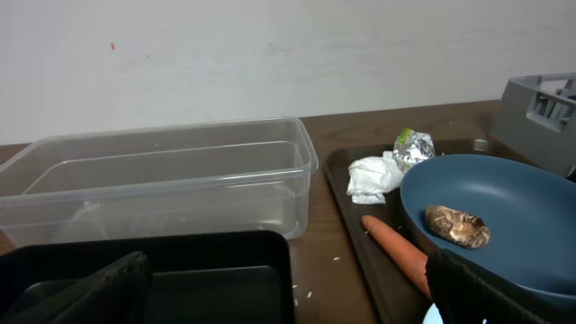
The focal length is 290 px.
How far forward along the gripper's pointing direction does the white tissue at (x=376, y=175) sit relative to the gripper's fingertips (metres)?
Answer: 0.279m
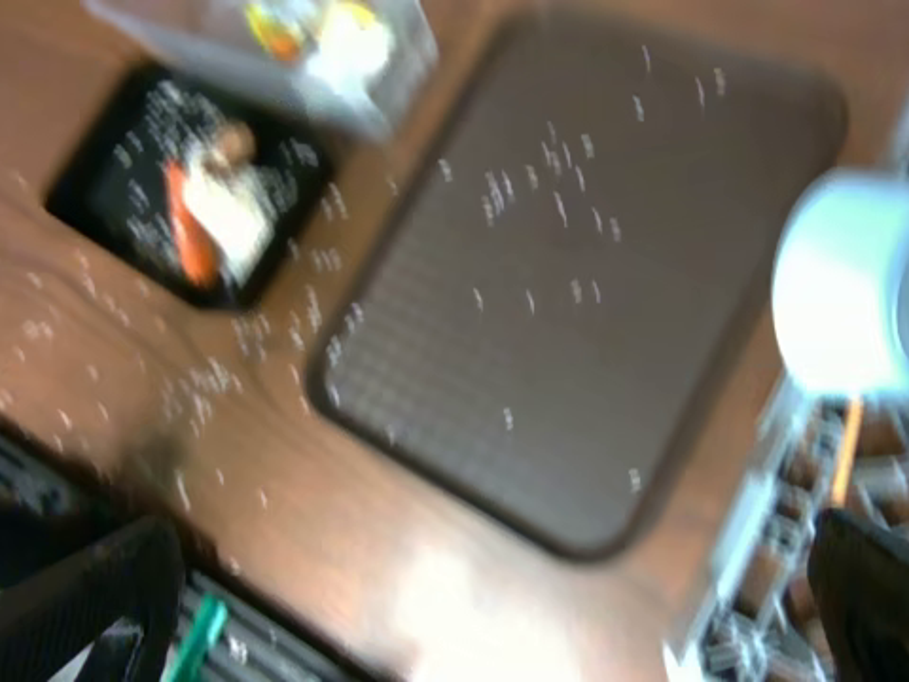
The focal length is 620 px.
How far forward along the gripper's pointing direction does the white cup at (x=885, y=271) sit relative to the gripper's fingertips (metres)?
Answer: 0.185m
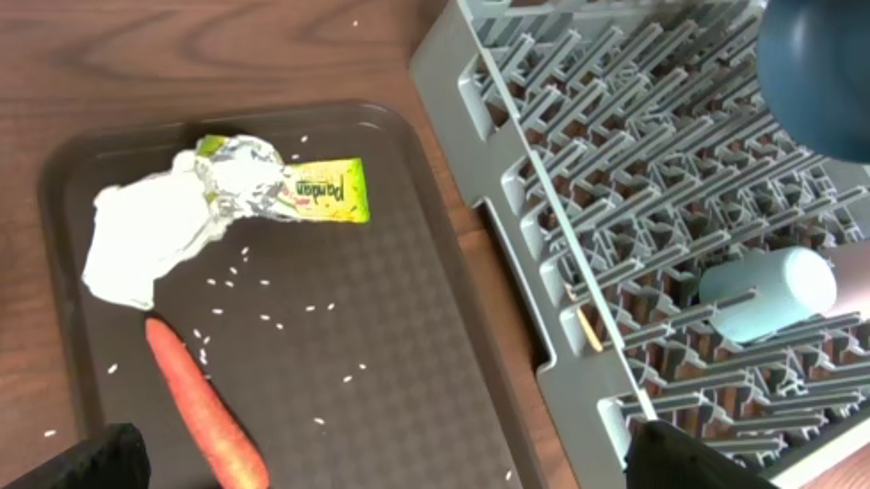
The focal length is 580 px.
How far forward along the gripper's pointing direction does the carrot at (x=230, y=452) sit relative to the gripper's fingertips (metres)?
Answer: 0.199m
